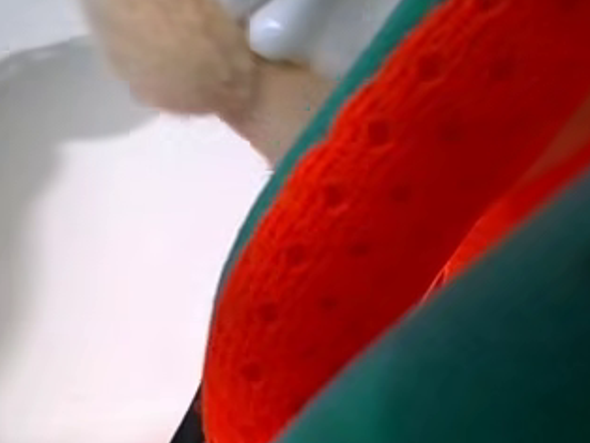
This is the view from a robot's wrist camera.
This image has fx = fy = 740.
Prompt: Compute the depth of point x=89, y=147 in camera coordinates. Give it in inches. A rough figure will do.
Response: 15in

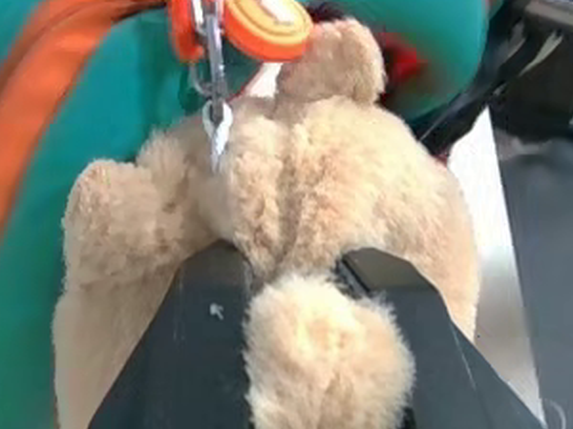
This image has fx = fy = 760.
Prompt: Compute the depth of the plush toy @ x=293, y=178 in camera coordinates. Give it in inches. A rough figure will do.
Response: 4in

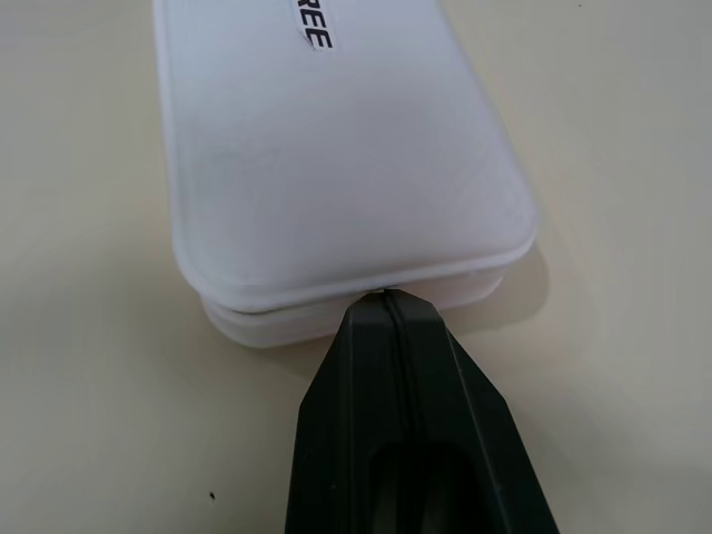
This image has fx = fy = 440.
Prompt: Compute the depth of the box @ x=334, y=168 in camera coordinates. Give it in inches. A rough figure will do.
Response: 4in

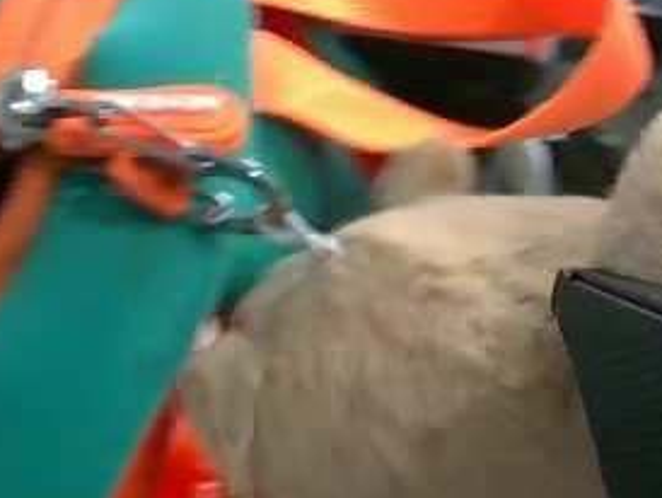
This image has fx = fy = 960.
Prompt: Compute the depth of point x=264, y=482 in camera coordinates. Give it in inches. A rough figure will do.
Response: 5in

